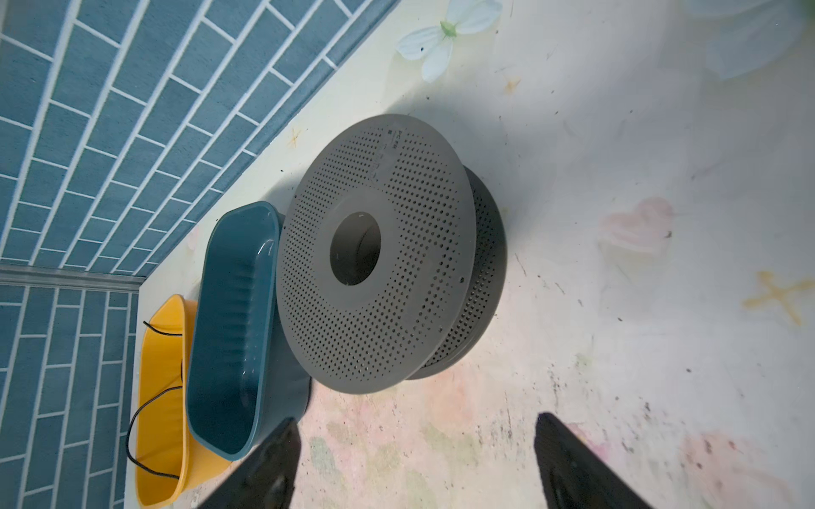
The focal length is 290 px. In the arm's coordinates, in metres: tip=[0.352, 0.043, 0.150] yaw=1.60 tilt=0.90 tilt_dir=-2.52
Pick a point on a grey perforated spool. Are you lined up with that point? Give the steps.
Grey perforated spool: at (397, 198)
Spot straight below the gripper: (521, 381)
Gap right in the image ≈ -0.057 m
Gap up in the image ≈ 0.119 m
Image right, in the arm's axes = (cos(yaw), sin(yaw)) = (cos(1.60), sin(1.60)) = (-0.029, 1.000)
Image up, in the arm's axes = (-sin(yaw), cos(yaw)) = (-1.000, -0.029)
Move = gap right × image right + gap up × image up = -0.057 × (-0.029, 1.000) + 0.119 × (-1.000, -0.029) = (-0.117, -0.060) m
New position = tip + move = (0.352, 0.043) + (-0.117, -0.060) = (0.235, -0.017) m
Length of the move = √((-0.117)² + (-0.060)²) = 0.131 m
Lined up (within 0.02 m)? 0.131 ≥ 0.02, so no
